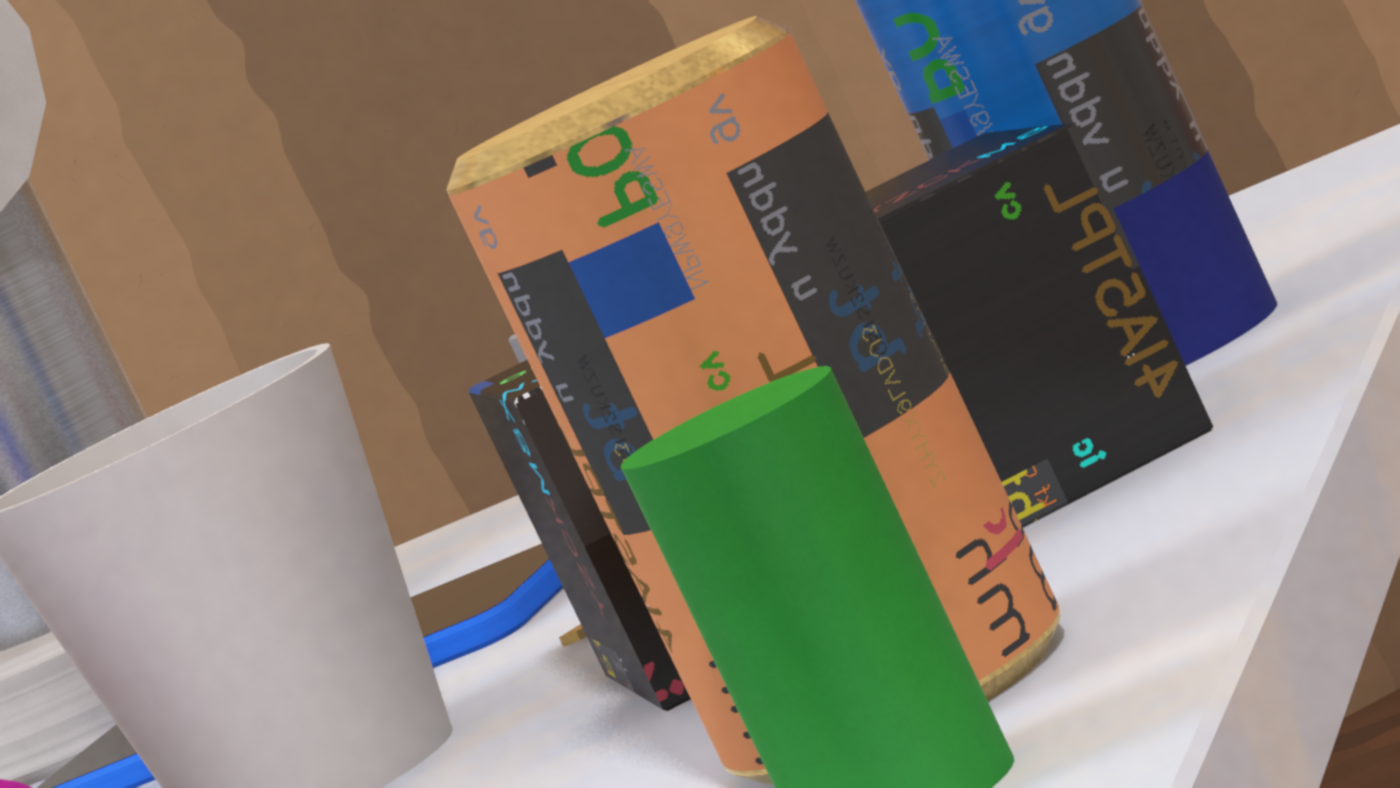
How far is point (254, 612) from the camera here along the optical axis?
837 millimetres

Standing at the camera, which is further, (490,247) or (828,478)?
(490,247)

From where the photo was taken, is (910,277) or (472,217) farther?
(910,277)

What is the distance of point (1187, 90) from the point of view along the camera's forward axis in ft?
11.55

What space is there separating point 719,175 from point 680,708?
165 millimetres

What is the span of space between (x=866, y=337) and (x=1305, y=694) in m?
0.10

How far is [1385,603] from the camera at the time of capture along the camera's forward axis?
357.6 cm

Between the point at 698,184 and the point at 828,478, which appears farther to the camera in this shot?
the point at 698,184

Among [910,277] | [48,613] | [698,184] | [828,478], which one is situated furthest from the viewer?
[48,613]

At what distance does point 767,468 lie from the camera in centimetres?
60.5

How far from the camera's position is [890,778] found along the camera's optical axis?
611 millimetres

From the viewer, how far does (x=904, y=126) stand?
3472 mm

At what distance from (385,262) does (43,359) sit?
90.05 inches

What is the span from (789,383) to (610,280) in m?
0.05

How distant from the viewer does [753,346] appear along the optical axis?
65.7 cm

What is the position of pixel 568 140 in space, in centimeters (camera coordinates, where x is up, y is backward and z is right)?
(4.2, -65.3, -2.2)

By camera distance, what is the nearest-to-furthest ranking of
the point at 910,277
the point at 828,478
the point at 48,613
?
the point at 828,478, the point at 910,277, the point at 48,613

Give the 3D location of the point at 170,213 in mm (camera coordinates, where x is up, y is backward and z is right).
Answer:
(154, -3349, -452)

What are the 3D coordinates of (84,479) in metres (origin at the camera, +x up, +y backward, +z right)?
(-0.018, -0.827, -0.130)

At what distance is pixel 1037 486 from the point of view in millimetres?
803

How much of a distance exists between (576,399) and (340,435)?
0.19 meters

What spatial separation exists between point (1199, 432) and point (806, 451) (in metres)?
0.22

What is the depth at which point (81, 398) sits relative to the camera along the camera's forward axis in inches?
43.65
